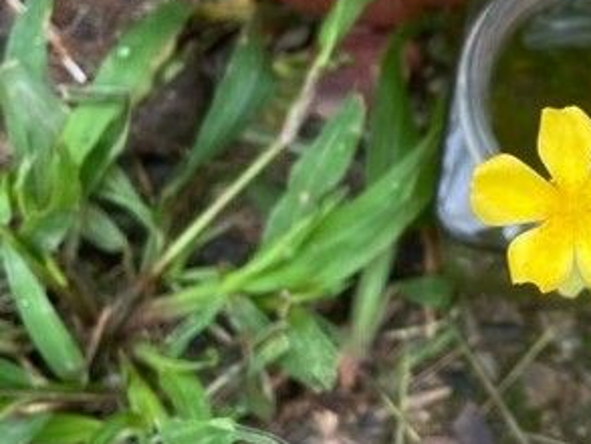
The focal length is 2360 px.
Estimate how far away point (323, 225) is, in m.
0.609
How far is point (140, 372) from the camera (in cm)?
61.6
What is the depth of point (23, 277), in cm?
59.2
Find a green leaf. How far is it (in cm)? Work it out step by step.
Location: (378, 162)
Edges: (362, 352), (402, 29)
Size in pixels = √((402 - 362)² + (352 - 29)²) = 325 px
Real size ≈ 8.7 cm
Distance = focal length · real size / size in pixels = 2360 · 8.7 / 325 = 63.2 cm
